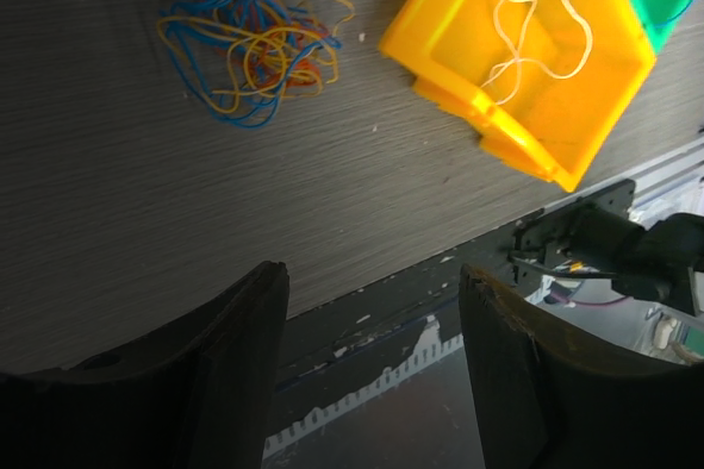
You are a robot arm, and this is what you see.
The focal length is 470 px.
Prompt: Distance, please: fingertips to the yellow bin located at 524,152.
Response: 20.6 cm

